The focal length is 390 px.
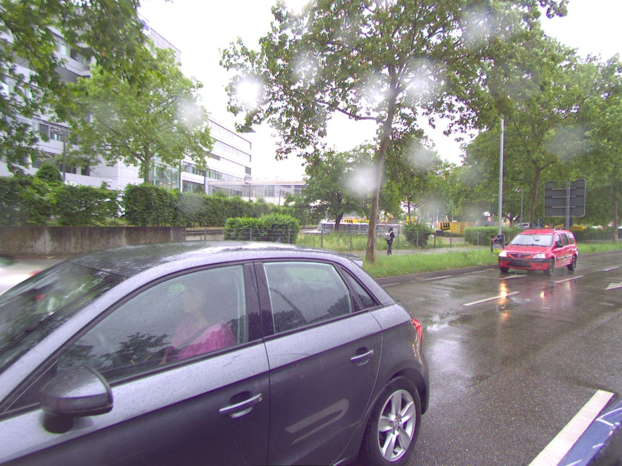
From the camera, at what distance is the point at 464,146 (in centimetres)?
2455

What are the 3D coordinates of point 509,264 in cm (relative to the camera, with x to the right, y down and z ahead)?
(719, 111, 1428)

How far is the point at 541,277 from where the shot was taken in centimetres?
1352

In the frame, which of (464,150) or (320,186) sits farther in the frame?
(320,186)

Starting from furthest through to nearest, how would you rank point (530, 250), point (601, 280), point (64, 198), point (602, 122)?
1. point (602, 122)
2. point (64, 198)
3. point (530, 250)
4. point (601, 280)

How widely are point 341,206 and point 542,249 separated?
2141cm

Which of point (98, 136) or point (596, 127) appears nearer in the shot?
point (596, 127)

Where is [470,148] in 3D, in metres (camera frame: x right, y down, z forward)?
(10.02, -5.17, 24.62)

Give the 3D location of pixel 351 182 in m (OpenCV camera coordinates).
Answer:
(3.51, -4.30, 33.92)

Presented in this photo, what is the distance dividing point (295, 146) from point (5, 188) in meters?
10.8

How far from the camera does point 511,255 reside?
14.1 metres

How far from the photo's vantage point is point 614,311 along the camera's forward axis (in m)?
7.43

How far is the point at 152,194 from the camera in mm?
17623

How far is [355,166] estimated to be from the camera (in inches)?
1353

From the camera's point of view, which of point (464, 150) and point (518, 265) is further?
point (464, 150)

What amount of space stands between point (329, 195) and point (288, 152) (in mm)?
21245

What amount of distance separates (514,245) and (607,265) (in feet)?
20.6

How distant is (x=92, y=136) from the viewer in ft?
93.8

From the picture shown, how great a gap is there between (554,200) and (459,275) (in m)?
20.7

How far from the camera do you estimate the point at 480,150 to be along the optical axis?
82.5 ft

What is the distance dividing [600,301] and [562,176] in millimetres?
22759

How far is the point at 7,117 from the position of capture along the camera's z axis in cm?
760

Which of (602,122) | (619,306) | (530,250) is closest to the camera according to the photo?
(619,306)
